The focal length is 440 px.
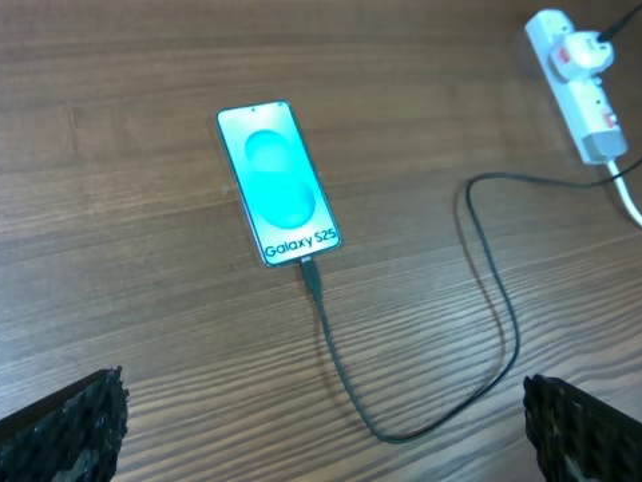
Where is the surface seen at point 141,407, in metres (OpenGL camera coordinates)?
(-0.124, -0.115, -0.302)

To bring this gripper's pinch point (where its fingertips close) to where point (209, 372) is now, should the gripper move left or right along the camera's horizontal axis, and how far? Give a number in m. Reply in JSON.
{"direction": "left", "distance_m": 0.084}

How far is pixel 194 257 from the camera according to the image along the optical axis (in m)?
0.343

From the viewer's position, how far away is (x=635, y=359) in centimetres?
44.4

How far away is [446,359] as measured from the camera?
380mm

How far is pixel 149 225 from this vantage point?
0.340 meters

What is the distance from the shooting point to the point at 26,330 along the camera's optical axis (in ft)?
0.972

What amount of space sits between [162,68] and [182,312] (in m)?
0.214

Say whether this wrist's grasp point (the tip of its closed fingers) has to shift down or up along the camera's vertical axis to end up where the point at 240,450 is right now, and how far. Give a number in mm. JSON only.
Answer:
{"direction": "down", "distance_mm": 117}

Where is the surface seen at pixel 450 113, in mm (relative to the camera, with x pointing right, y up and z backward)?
(141, 139, -467)

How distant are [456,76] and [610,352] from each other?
1.113 ft

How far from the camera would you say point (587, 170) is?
50.5cm

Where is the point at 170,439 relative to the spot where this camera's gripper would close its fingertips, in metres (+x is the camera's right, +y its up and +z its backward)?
(-0.106, -0.104, -0.206)

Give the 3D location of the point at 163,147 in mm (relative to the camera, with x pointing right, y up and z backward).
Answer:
(-130, 77, -362)

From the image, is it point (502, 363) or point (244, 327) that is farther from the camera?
point (502, 363)

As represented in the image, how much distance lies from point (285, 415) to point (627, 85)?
0.621m

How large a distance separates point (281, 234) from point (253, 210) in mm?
31

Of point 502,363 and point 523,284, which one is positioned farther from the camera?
point 523,284

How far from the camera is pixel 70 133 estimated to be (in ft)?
1.128

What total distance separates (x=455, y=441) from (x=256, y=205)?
0.260 m

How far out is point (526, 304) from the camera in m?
0.422

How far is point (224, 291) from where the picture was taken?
342 mm

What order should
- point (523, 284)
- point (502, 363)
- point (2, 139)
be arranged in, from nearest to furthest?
point (2, 139)
point (502, 363)
point (523, 284)

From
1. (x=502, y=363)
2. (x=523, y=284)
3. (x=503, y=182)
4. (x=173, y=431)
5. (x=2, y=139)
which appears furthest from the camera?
(x=503, y=182)

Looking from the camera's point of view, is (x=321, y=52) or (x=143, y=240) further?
(x=321, y=52)

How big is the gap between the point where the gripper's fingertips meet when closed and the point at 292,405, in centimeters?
25.5

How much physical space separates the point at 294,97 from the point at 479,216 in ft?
0.717
